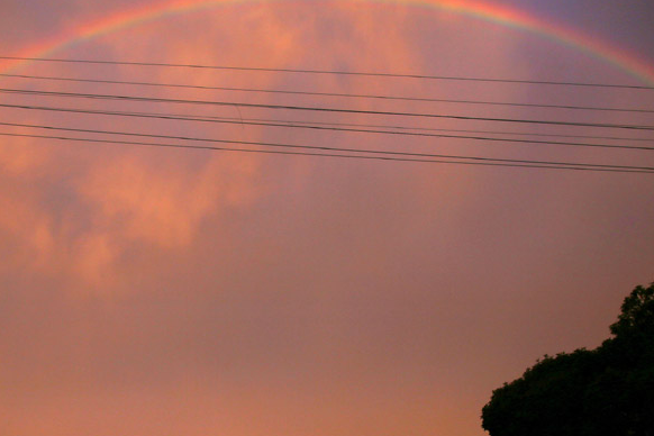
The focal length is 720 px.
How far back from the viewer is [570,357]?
25892mm

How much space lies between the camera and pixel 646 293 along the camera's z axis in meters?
26.0

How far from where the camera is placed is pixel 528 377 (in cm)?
2705

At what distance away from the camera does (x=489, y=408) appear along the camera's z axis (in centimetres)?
2805

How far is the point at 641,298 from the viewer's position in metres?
26.1
